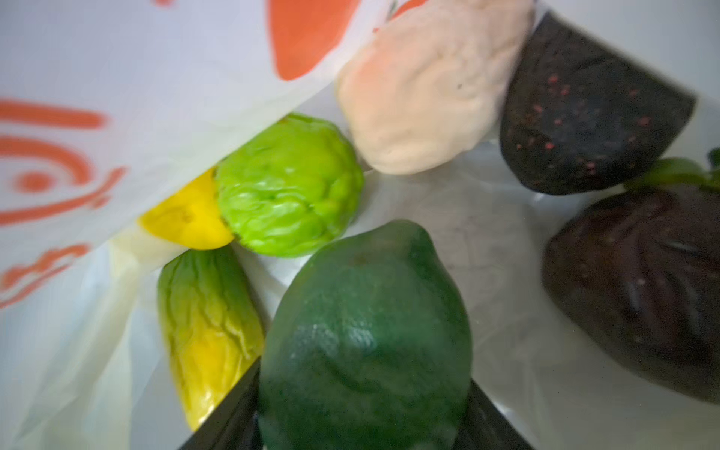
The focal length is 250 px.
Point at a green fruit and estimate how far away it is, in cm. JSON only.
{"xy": [368, 355], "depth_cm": 5.9}
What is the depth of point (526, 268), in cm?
12.1
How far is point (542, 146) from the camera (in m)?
0.09
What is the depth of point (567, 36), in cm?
8.1
